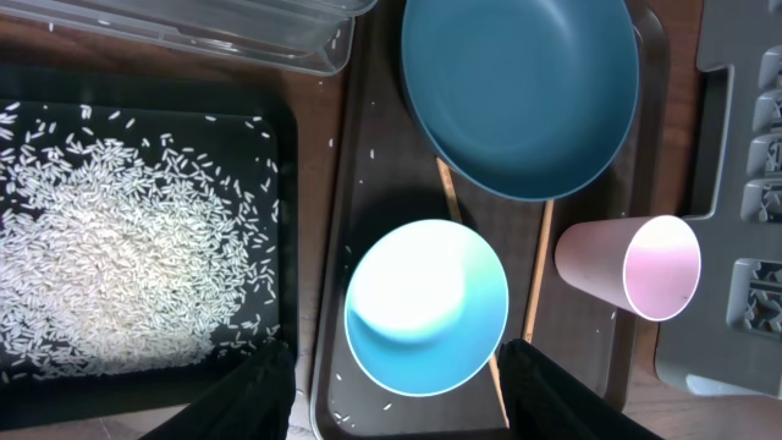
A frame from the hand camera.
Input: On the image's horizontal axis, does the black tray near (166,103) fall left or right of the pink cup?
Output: Left.
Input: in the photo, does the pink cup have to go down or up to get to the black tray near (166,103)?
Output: Up.
